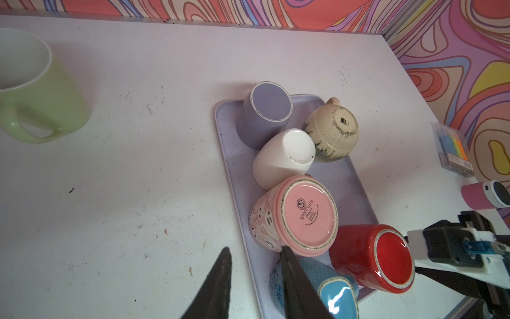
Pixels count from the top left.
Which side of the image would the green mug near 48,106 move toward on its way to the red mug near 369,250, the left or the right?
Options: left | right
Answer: right
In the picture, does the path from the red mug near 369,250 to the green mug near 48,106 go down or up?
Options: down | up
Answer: up
